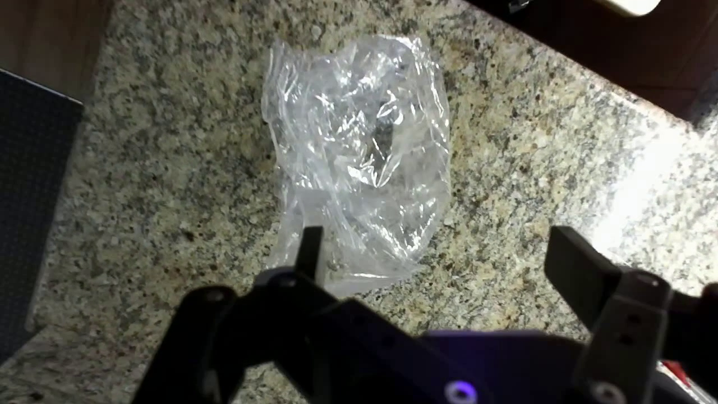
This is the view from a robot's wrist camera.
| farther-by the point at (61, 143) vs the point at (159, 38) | 87.6 centimeters |
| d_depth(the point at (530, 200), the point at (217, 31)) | 6.3 centimeters |
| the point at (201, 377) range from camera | 8.1 centimeters |
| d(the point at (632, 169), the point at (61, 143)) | 145.8 centimeters |
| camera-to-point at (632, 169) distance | 43.5 centimeters |
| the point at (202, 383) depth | 8.0 centimeters |
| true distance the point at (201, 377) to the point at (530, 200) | 41.8 centimeters |
